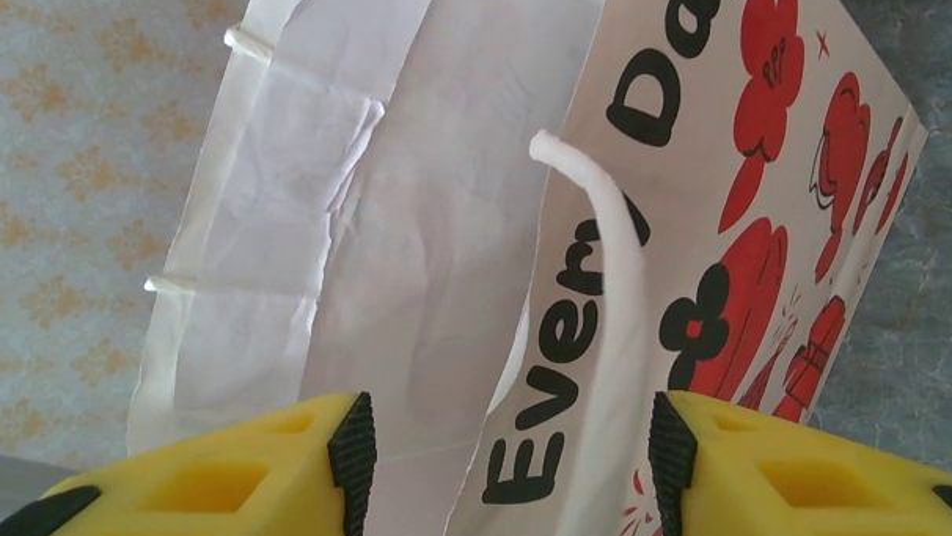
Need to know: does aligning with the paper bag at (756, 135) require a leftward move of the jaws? No
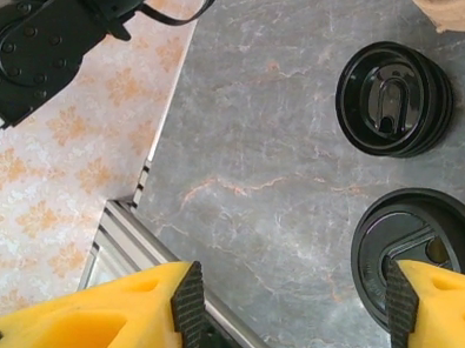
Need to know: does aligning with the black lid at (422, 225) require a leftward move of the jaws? No
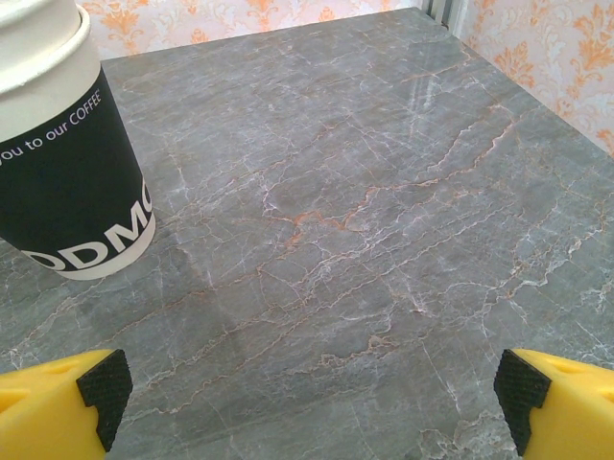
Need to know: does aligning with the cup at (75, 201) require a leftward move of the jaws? Yes
